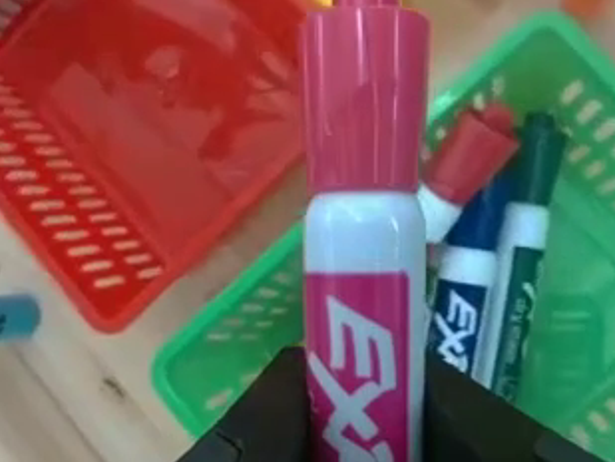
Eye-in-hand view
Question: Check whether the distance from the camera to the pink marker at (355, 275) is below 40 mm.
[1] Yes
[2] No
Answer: [2] No

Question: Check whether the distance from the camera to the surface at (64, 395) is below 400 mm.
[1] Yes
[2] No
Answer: [1] Yes

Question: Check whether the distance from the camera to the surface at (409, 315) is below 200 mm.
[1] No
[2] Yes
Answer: [2] Yes

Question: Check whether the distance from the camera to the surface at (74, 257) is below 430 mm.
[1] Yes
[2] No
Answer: [1] Yes

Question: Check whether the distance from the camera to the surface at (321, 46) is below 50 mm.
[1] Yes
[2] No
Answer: [2] No

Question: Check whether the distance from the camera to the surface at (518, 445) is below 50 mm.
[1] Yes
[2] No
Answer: [2] No

